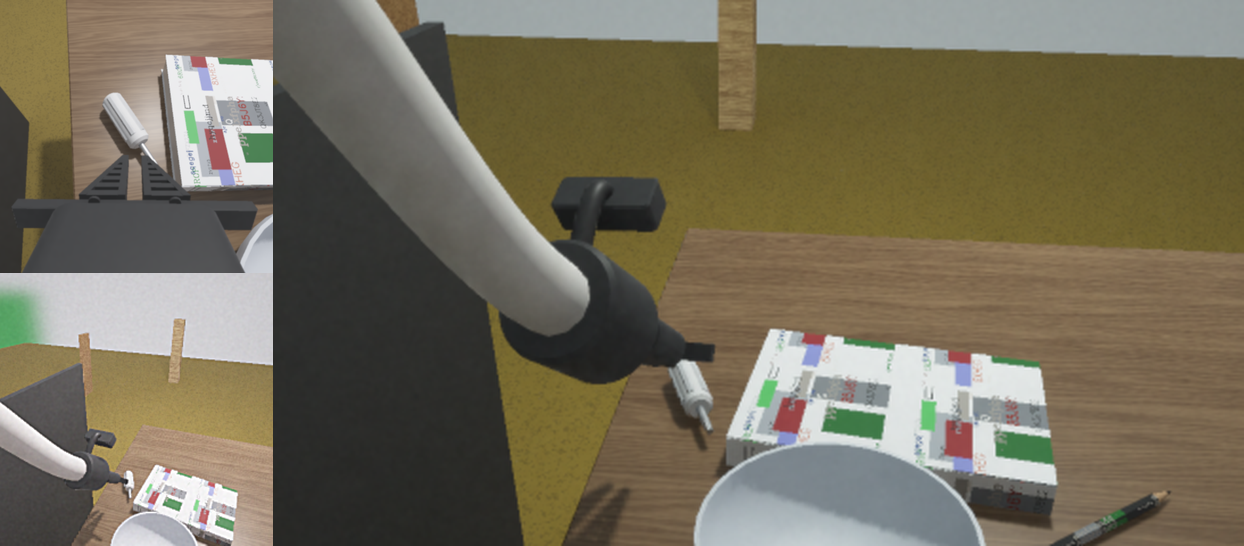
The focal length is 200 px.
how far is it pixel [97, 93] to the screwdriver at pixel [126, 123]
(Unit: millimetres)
70
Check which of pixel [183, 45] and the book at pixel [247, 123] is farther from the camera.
pixel [183, 45]
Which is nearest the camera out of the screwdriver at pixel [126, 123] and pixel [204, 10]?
screwdriver at pixel [126, 123]
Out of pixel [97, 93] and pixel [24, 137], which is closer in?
pixel [97, 93]
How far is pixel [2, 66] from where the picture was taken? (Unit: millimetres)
988
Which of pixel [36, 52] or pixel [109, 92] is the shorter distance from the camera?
pixel [109, 92]
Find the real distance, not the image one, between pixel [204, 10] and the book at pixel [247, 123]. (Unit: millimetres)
235
